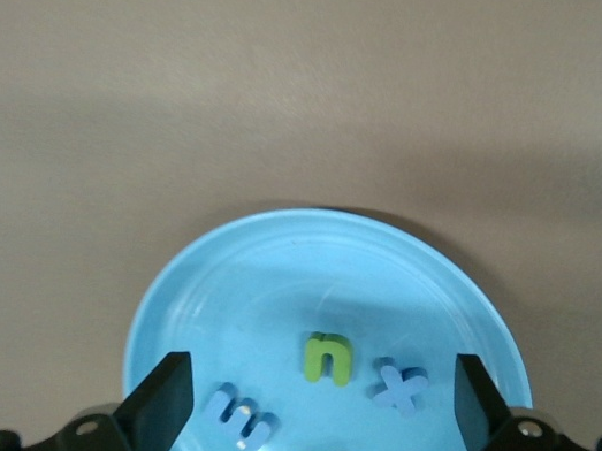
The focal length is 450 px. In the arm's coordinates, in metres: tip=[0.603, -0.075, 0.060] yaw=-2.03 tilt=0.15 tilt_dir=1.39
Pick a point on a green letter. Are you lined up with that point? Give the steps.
Green letter: at (322, 343)
Going straight down, the gripper lands at: (348, 316)
Offset right in the picture ≈ -0.013 m
Offset up in the picture ≈ -0.012 m
Picture right, in the arm's axes = (cos(yaw), sin(yaw)) = (cos(-2.03), sin(-2.03)) = (-0.443, -0.896)
Picture up, in the arm's axes = (-sin(yaw), cos(yaw)) = (0.896, -0.443)
Move = offset right × picture right + offset up × picture up = -0.013 × (-0.443, -0.896) + (-0.012) × (0.896, -0.443) = (-0.005, 0.017) m
Goal = tip + move = (0.603, -0.075) + (-0.005, 0.017) = (0.598, -0.058) m
Distance to move = √((-0.005)² + 0.017²) = 0.018 m
Lined up (within 0.02 m)? 0.018 < 0.02, so yes
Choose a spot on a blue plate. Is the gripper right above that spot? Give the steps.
Blue plate: at (274, 278)
Going straight down, the gripper lands at: (348, 316)
Offset right in the picture ≈ -0.038 m
Offset up in the picture ≈ 0.019 m
Picture right, in the arm's axes = (cos(yaw), sin(yaw)) = (cos(-2.03), sin(-2.03)) = (-0.443, -0.896)
Picture up, in the arm's axes = (-sin(yaw), cos(yaw)) = (0.896, -0.443)
Move = offset right × picture right + offset up × picture up = -0.038 × (-0.443, -0.896) + 0.019 × (0.896, -0.443) = (0.034, 0.026) m
Goal = tip + move = (0.603, -0.075) + (0.034, 0.026) = (0.637, -0.049) m
Distance to move = √(0.034² + 0.026²) = 0.043 m
Lined up (within 0.02 m)? 0.043 ≥ 0.02, so no
